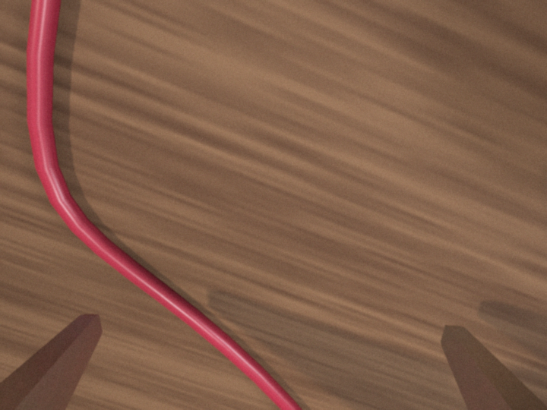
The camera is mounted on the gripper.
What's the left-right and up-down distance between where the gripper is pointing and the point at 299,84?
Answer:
Right 8 mm, up 63 mm.
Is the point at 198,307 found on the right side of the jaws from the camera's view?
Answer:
Nope.
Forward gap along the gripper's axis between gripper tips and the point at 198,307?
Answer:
About 32 mm.
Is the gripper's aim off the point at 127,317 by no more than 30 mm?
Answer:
Nope.
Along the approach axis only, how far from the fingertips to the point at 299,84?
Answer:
About 31 mm.
